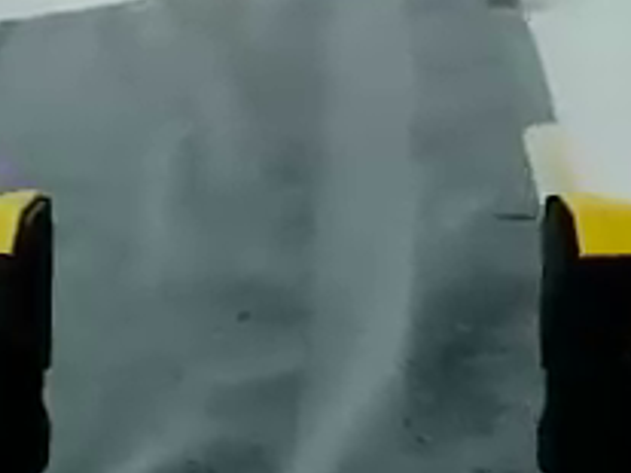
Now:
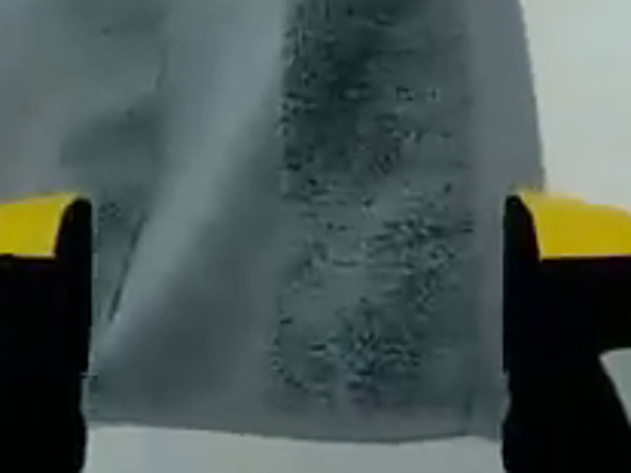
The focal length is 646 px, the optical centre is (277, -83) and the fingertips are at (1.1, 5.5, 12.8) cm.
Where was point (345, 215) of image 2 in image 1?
[445, 463]
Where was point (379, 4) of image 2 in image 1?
[483, 315]
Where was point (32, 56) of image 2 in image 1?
[181, 327]
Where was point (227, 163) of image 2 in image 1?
[352, 422]
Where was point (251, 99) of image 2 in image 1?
[374, 377]
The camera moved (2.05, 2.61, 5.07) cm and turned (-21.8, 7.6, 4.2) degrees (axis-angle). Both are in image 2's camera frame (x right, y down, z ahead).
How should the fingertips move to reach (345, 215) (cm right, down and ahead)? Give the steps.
In image 1: (445, 463)
Lens distortion: too large to triangulate
Depth ≈ 13.3 cm
Right of the camera ≈ 1.5 cm
Down from the camera ≈ 6.7 cm
Offset = (right, down, depth) - fingertips = (1.5, 6.7, 13.3) - (1.1, 5.5, 12.8) = (0.4, 1.2, 0.5) cm
Between the fingers? maybe
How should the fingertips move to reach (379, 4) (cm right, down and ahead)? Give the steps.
In image 1: (483, 315)
Lens distortion: too large to triangulate
Depth ≈ 16.3 cm
Right of the camera = (x - centre x) × depth / focal length = (379 - 277) × 16.3 / 646 = 2.6 cm
Down from the camera = (y - centre y) × depth / focal length = (4 - (-83)) × 16.3 / 646 = 2.2 cm
Offset = (right, down, depth) - fingertips = (2.6, 2.2, 16.3) - (1.1, 5.5, 12.8) = (1.5, -3.3, 3.5) cm
Between the fingers? no
